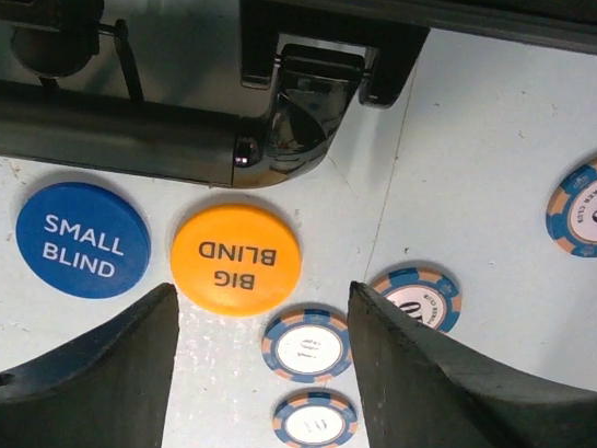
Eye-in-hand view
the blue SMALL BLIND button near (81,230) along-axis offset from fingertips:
28 millimetres
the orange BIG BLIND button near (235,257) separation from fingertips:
28 millimetres
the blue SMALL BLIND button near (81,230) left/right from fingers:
Left: 66 millimetres
